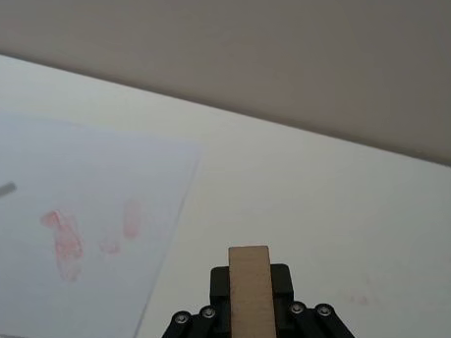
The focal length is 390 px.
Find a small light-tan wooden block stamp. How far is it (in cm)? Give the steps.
Location: (253, 317)
Endpoints: (231, 302), (272, 300)
Span in the image = √((272 - 231)² + (302 - 300)²) = 41 px
True span ≈ 1.6 cm
Depth = focal length · true span / span in the image = 390 · 1.6 / 41 = 15.2 cm
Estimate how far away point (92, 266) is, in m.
0.266
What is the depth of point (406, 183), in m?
0.355
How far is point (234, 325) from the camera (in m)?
0.142
